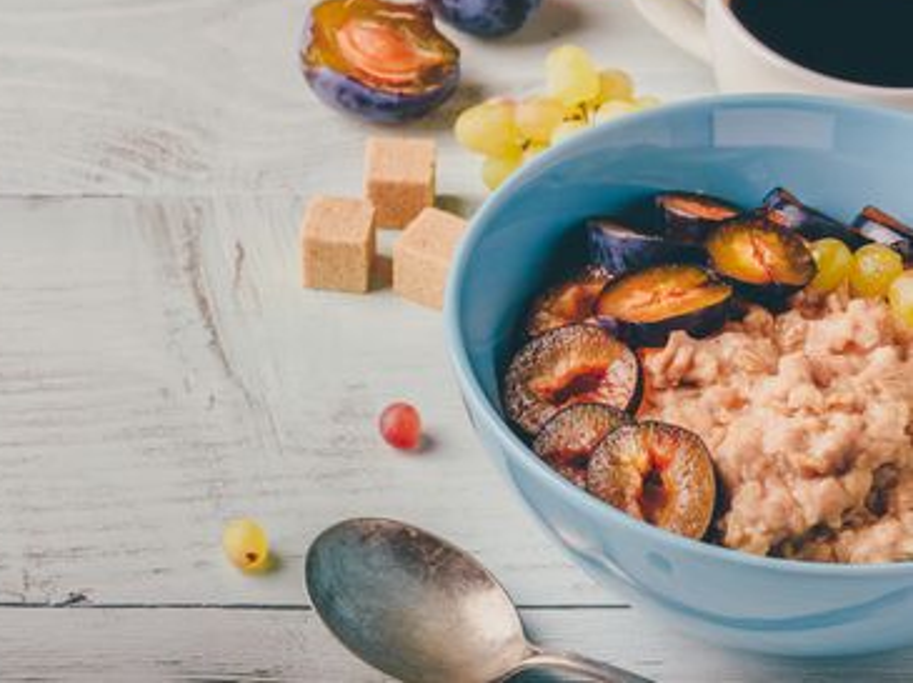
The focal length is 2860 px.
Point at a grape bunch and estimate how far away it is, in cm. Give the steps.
Location: (546, 113)
Edge pixels: (469, 148), (629, 76)
Span in the image = √((629 − 469)² + (148 − 76)²) = 175 px
Real span ≈ 4.5 cm
Depth = focal length × real span ÷ span in the image = 2860 × 4.5 ÷ 175 = 73.5 cm
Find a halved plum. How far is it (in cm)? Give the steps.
Location: (378, 58)
Edge pixels: (303, 33), (456, 86)
Span in the image = √((456 − 303)² + (86 − 33)²) = 162 px
Real span ≈ 4.2 cm
Depth = focal length × real span ÷ span in the image = 2860 × 4.2 ÷ 162 = 74.1 cm
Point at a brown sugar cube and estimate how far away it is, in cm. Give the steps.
Location: (426, 256)
Edge pixels: (413, 301), (438, 211)
Span in the image = √((438 − 413)² + (301 − 211)²) = 93 px
Real span ≈ 2.3 cm
Depth = focal length × real span ÷ span in the image = 2860 × 2.3 ÷ 93 = 70.7 cm
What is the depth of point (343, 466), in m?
0.676
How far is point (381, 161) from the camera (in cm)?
72.4
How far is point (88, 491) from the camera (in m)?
0.673
